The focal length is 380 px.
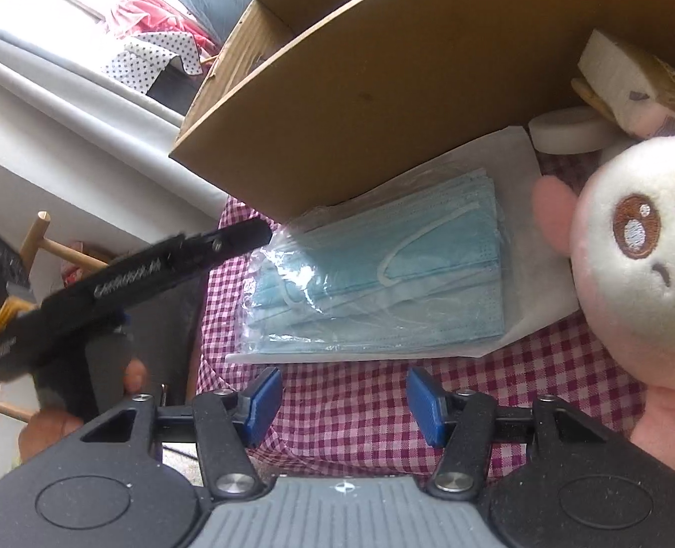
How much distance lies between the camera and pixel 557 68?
0.457 feet

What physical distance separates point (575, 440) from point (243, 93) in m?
0.20

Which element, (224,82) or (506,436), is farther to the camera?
(224,82)

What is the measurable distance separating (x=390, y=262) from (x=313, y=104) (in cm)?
9.2

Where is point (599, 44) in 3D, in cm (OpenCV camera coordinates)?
(10.6, -9.6, 10.4)

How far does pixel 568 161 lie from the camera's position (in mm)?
154

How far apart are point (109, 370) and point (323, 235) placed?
153 millimetres

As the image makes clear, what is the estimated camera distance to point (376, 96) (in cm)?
17.4

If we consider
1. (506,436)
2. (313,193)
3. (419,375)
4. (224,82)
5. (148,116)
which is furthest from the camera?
(148,116)

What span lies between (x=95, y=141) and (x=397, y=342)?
110.3 cm

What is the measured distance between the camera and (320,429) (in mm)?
199

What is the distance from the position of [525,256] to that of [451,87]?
0.09m

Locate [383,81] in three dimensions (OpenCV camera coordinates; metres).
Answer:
(0.022, -0.094, 0.165)

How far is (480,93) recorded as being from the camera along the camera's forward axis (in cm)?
16.3

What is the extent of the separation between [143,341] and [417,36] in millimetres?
582

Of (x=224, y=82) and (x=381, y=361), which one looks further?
(x=224, y=82)

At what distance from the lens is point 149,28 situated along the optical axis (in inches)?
57.35

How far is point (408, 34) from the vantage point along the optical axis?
0.14 m

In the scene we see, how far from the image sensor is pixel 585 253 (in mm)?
97

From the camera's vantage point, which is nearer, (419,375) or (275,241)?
(419,375)

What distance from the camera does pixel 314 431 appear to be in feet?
0.66

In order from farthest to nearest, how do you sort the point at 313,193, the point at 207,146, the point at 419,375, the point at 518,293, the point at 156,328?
the point at 156,328 → the point at 313,193 → the point at 207,146 → the point at 518,293 → the point at 419,375

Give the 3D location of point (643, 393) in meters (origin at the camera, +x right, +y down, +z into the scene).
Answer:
(0.117, 0.045, 0.102)
